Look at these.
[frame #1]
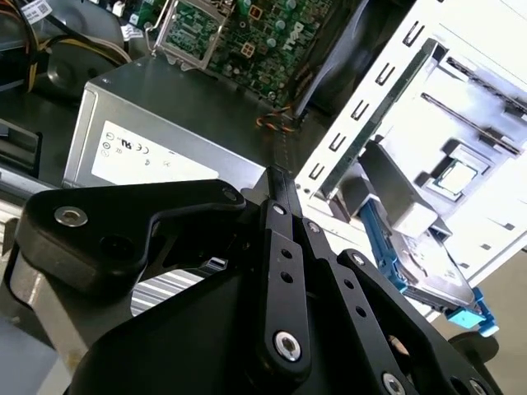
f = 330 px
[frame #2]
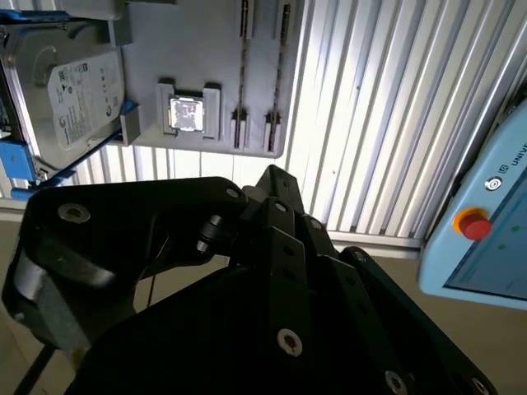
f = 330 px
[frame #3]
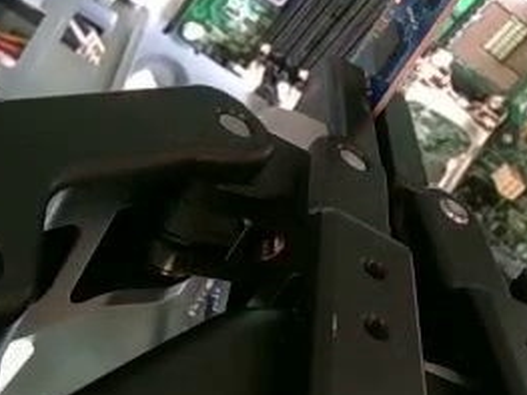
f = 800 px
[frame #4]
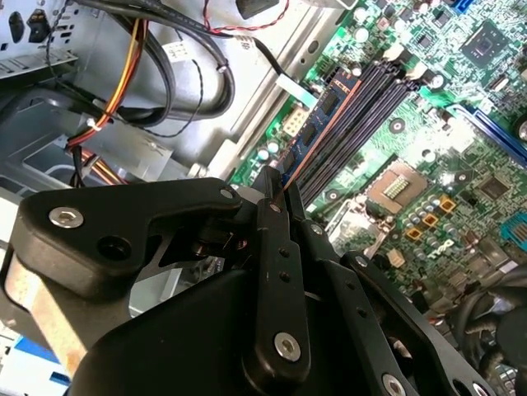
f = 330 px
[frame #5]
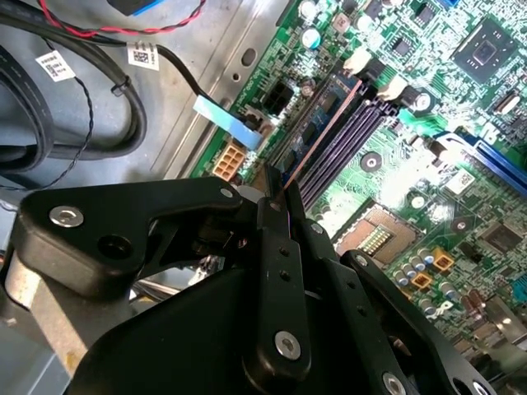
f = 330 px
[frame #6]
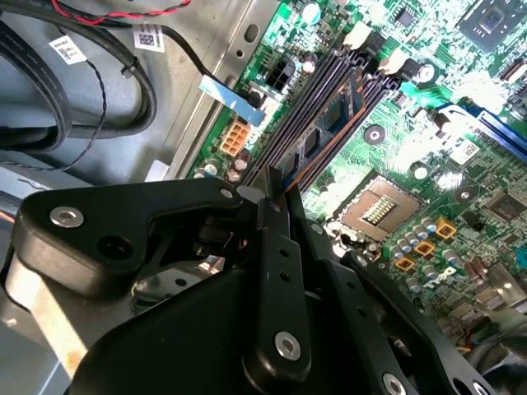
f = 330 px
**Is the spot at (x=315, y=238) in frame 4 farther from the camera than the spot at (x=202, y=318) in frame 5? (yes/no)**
Yes.

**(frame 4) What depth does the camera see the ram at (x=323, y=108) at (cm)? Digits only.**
15.3

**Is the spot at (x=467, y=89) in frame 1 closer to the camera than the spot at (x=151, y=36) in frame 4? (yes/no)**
No.

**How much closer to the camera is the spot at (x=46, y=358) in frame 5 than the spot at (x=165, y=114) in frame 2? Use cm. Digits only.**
16.5

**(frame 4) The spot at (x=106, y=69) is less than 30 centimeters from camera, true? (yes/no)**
Yes.

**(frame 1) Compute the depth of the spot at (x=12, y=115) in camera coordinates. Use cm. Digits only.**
28.9

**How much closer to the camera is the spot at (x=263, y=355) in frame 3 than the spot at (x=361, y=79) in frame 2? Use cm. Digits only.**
24.9

